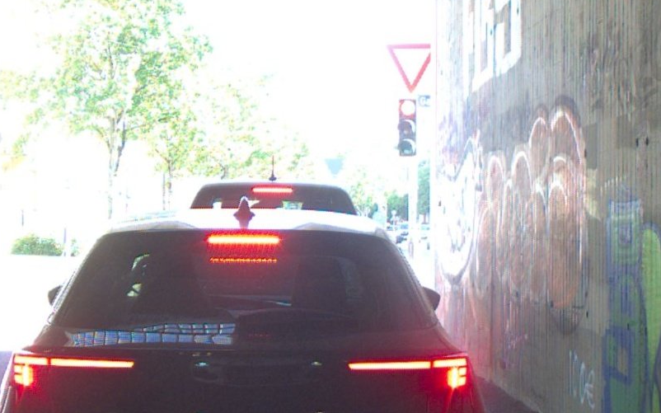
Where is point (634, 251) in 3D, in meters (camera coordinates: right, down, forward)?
(1.76, 0.25, 7.76)

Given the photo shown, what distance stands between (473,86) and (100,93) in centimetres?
4238

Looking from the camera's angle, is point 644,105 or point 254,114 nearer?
point 644,105

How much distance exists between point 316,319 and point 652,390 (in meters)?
3.57

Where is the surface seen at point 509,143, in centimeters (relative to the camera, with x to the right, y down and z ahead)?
(153, -52, 1145)

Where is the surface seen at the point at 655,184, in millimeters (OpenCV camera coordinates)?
(1778, -115, 7321)

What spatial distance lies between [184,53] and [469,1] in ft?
150

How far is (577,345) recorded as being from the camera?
29.8ft

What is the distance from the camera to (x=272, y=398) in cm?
425

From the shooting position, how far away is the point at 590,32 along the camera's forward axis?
875 cm

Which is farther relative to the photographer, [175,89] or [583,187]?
[175,89]

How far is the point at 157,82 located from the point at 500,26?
5122 cm

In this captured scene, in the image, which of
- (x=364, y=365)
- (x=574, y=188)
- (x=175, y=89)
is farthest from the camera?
(x=175, y=89)

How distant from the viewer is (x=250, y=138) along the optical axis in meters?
79.0

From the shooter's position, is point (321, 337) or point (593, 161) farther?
point (593, 161)

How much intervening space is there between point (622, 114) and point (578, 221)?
4.00ft

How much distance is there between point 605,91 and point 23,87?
5780cm

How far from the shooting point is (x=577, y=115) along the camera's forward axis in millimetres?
9098

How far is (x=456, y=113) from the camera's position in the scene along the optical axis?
47.5ft

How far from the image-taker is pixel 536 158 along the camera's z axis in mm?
10365

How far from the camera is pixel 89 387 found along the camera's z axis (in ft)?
14.2

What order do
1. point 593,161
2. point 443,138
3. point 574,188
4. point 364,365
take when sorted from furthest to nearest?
point 443,138 > point 574,188 > point 593,161 > point 364,365

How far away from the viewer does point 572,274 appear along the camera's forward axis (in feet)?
30.3
